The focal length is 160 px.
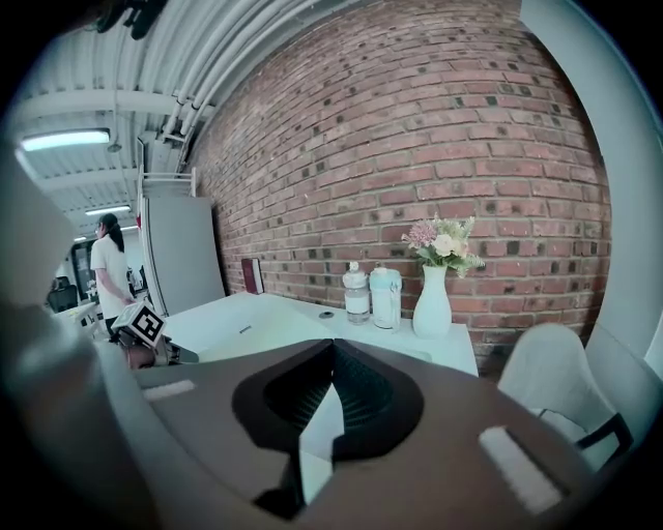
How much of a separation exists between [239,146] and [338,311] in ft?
3.938

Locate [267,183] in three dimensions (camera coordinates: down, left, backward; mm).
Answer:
(-411, 348, -735)

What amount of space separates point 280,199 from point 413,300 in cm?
72.1

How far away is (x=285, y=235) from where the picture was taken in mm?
732

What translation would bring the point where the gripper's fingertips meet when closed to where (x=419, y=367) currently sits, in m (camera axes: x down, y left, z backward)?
(-0.001, -0.049, 0.044)

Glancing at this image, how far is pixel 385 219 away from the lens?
48.4cm

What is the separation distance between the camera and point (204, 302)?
101.7 centimetres

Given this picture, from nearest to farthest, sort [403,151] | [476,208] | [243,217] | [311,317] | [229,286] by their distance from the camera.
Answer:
[476,208], [403,151], [311,317], [243,217], [229,286]

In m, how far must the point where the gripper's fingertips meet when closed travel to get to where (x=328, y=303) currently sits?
0.585

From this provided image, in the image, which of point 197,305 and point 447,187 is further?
point 197,305

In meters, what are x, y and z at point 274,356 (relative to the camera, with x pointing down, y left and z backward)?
(0.051, 0.032, -0.074)

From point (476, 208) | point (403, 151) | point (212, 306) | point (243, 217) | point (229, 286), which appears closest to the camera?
point (476, 208)

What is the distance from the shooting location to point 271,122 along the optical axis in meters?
0.646

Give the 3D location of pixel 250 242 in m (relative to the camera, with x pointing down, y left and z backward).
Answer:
(-0.122, 0.531, -0.915)

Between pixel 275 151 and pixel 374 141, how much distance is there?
0.516 metres

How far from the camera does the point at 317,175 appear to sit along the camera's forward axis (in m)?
0.578

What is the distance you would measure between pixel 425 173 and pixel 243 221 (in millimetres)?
1001

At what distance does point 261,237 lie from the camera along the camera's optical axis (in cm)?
83.7

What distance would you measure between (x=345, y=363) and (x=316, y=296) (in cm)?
63.3

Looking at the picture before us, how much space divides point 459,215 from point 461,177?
4.42 inches

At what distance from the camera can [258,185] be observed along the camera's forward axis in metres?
0.778

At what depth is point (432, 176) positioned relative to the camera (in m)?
0.382

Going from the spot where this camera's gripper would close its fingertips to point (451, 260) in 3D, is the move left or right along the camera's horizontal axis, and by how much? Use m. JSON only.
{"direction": "right", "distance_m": 0.260}

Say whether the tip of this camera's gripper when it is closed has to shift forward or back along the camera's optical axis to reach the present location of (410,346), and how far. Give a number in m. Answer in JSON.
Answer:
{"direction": "forward", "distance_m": 0.245}

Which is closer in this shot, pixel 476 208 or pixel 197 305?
pixel 476 208

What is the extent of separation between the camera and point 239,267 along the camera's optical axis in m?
1.055
